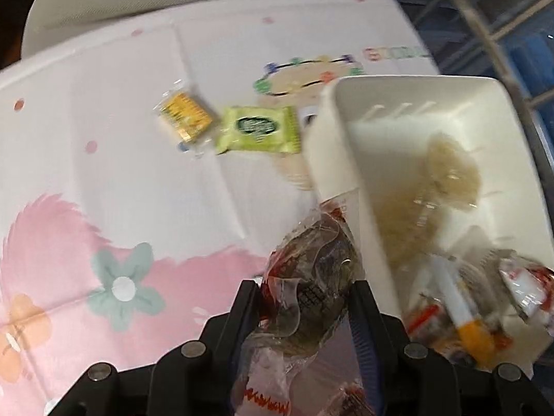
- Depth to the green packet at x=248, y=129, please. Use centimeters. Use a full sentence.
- The green packet at x=248, y=129 sits 27.5 cm from the camera.
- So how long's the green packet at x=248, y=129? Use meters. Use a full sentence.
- Tip to tip, the green packet at x=248, y=129 measures about 0.073 m.
